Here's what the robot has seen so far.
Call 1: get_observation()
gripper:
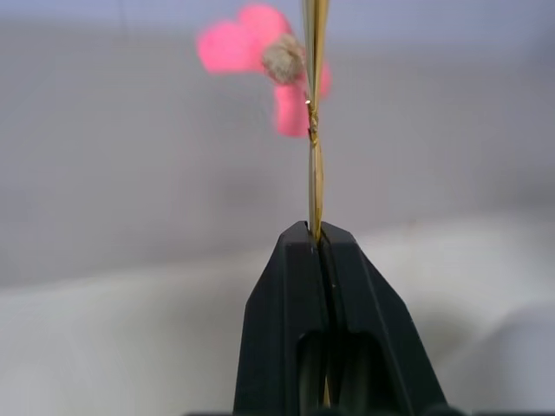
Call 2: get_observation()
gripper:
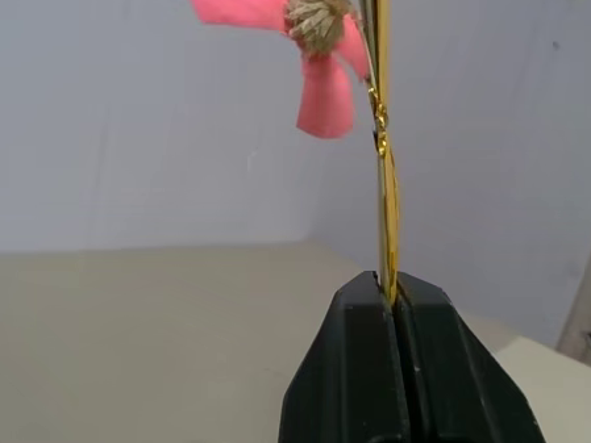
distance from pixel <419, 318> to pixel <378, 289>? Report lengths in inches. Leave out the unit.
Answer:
0.4
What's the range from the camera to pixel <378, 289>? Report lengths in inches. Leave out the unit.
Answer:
3.2
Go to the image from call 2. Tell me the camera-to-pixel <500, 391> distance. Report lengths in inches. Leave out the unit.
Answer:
2.5
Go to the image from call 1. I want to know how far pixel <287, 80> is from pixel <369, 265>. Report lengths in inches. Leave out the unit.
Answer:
2.4
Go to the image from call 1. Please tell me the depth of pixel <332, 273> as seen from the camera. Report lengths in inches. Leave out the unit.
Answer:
2.8
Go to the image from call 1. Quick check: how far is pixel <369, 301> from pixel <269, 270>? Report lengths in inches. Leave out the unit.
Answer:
0.8
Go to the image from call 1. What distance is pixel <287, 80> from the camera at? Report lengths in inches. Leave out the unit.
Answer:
4.1
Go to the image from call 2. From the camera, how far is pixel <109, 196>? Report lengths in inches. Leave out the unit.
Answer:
24.3
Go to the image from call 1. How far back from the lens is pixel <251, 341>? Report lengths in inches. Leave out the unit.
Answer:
2.4
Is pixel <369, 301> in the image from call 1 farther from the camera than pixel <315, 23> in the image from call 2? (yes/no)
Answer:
no
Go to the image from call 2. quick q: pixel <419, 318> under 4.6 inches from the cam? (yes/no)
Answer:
yes
